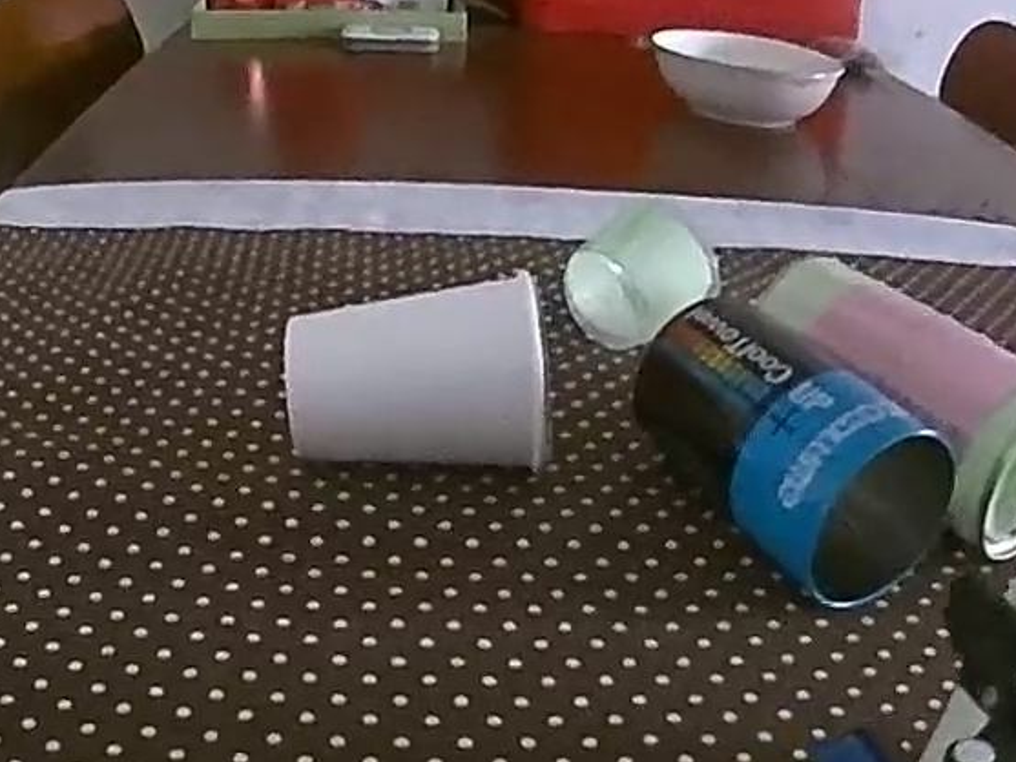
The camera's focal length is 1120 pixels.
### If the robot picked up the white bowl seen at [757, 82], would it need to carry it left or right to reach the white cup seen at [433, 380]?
Left

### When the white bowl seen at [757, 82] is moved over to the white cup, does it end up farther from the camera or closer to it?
Closer

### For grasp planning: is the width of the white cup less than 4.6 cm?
Nope

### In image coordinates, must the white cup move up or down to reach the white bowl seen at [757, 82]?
Up

